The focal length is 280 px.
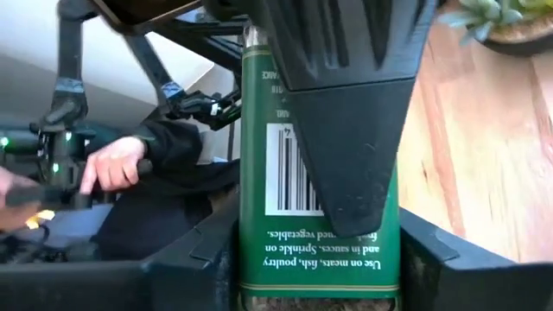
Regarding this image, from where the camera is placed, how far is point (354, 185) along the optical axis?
0.07 meters

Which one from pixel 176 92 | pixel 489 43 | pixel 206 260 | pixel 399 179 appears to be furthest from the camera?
pixel 176 92

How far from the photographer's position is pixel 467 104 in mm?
315

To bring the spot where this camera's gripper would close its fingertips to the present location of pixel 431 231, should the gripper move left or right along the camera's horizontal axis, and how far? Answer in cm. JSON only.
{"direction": "right", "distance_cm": 2.9}

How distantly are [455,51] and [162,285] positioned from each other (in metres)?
0.40

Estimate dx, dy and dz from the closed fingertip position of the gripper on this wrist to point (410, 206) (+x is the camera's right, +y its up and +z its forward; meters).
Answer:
(0.146, -0.043, 0.227)

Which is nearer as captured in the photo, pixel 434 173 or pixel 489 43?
pixel 489 43

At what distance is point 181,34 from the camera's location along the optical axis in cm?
41.3

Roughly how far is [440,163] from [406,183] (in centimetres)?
4.5

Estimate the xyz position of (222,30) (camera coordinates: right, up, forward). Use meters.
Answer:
(-0.087, 0.185, 0.413)

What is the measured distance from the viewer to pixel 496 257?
60 mm

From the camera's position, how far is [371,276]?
6.8cm

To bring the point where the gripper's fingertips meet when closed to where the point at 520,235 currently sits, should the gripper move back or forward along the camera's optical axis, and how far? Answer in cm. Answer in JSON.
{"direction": "forward", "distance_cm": 14.8}

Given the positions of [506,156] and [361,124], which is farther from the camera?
[506,156]

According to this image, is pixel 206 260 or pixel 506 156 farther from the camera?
pixel 506 156

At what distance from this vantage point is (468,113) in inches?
12.27

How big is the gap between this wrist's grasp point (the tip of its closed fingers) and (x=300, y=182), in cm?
4.0

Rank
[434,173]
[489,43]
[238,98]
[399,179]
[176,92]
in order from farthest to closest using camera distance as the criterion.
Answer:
[238,98] → [176,92] → [399,179] → [434,173] → [489,43]

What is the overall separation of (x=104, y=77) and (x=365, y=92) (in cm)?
188.7

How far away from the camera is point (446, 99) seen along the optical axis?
1.093ft

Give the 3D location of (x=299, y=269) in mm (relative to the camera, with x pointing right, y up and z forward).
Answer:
(4, -28, 68)

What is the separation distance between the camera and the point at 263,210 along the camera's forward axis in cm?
7.1

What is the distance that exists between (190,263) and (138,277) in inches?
0.92

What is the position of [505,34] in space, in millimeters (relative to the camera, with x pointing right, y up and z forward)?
(199, 108, 246)

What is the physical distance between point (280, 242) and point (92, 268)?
4.3 centimetres

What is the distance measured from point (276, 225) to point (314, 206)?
0.035 ft

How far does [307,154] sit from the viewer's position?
66 mm
